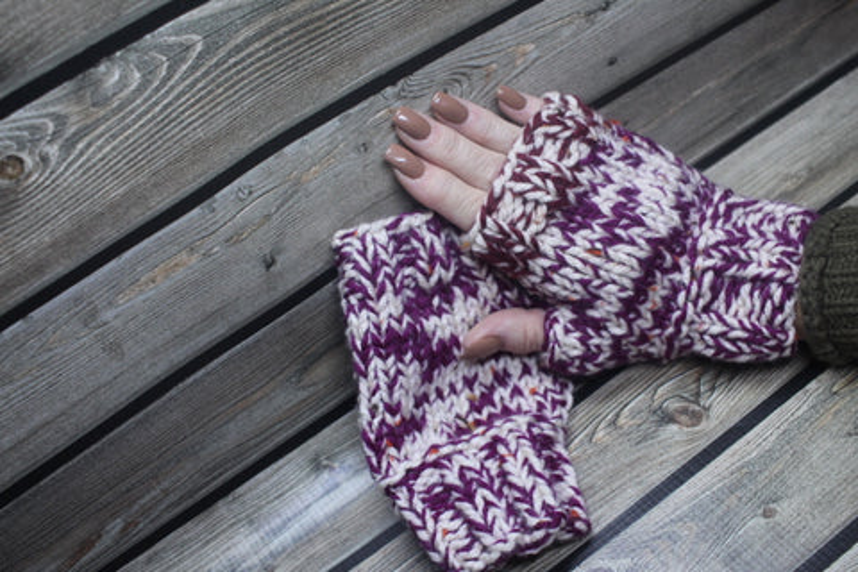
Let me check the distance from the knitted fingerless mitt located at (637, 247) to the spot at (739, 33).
19.8 centimeters
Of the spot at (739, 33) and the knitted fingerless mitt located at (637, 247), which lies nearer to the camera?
the knitted fingerless mitt located at (637, 247)
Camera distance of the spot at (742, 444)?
63.7 centimeters
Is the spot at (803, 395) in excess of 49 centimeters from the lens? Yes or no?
yes
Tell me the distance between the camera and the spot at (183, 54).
60.6 centimeters
